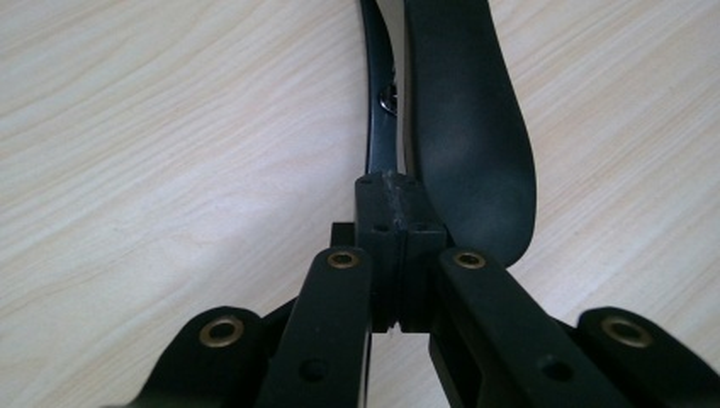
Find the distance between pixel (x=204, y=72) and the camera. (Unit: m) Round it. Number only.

0.21

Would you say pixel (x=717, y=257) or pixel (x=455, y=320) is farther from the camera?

pixel (x=717, y=257)

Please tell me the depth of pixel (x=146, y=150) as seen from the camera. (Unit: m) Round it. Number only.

0.20

